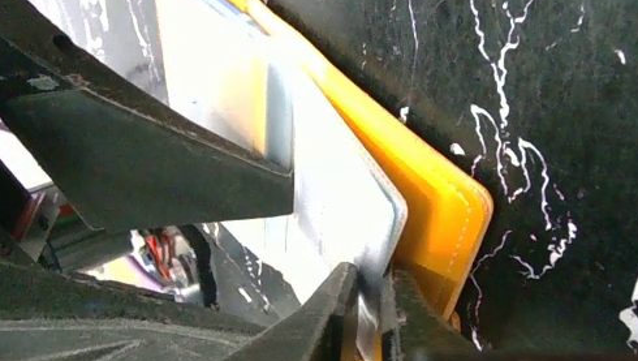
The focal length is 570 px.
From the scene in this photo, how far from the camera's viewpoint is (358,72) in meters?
0.14

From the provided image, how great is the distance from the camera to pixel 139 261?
0.40m

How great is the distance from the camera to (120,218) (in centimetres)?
19.7

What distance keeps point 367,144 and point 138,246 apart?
287mm

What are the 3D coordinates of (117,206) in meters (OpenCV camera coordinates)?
(-0.064, 0.009, 0.193)

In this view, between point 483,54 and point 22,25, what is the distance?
0.12m

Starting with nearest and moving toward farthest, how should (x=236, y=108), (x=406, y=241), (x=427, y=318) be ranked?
1. (x=427, y=318)
2. (x=406, y=241)
3. (x=236, y=108)

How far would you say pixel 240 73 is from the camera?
18.0cm

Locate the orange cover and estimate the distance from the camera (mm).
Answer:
(438, 214), 124 mm

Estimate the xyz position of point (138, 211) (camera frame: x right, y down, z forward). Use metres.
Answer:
(-0.058, 0.010, 0.194)

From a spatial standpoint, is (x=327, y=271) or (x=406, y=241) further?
(x=327, y=271)

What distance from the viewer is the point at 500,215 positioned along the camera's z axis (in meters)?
0.12

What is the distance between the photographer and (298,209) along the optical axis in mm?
183

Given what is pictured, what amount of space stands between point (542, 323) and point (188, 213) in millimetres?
121

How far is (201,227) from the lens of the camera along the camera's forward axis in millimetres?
323

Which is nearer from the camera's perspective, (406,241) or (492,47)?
(492,47)

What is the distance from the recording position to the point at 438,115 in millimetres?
125

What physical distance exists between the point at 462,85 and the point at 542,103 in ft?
0.07
